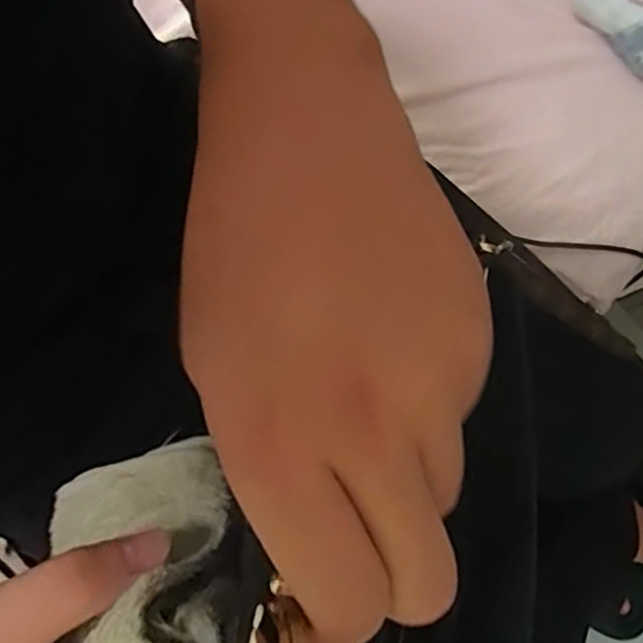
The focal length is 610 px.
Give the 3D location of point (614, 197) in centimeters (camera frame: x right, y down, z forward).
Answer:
(26.5, -11.2, 51.7)

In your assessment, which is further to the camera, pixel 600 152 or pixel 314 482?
pixel 600 152

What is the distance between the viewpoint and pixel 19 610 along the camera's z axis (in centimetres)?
21.4

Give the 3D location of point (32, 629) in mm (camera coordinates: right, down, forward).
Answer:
(-84, 89, 213)

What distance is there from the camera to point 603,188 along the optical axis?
0.52 metres

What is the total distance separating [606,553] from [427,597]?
34.85 inches

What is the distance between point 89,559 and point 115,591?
13 millimetres

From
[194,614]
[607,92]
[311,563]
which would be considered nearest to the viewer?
[311,563]

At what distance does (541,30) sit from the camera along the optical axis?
1.759 feet

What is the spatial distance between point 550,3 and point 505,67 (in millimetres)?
88

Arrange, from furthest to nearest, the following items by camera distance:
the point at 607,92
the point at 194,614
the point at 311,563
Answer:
1. the point at 607,92
2. the point at 194,614
3. the point at 311,563

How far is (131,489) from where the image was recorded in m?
0.27

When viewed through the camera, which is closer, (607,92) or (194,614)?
(194,614)

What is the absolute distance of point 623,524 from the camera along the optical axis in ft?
2.92

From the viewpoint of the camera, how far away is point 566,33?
53.2 centimetres

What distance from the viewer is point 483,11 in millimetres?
554

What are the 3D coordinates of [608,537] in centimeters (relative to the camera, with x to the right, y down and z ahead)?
(41.6, 30.3, 90.2)

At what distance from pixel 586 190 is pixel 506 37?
0.556 ft

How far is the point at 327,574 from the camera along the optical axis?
0.472 feet

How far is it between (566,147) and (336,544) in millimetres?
485

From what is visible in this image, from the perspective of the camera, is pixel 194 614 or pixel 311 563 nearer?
pixel 311 563

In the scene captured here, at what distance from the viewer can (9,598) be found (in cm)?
21.5

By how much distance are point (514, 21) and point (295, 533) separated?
55.8 cm
